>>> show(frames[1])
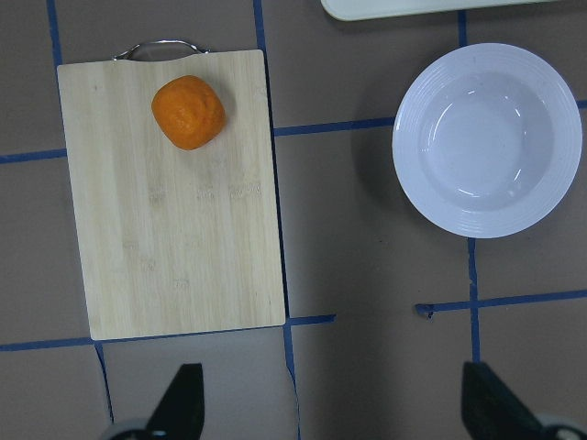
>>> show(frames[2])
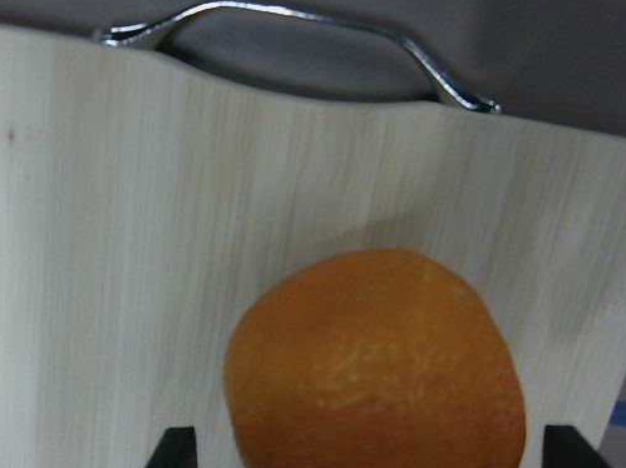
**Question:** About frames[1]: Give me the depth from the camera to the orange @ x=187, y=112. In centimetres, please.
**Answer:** 42.8 centimetres.

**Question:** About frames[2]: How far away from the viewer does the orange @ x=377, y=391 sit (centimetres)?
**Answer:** 11.5 centimetres.

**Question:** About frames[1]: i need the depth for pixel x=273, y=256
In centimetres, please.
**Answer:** 52.0 centimetres.

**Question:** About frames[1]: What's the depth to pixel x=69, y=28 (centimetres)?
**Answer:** 49.7 centimetres.

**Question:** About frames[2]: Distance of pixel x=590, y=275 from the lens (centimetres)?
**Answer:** 17.7 centimetres.

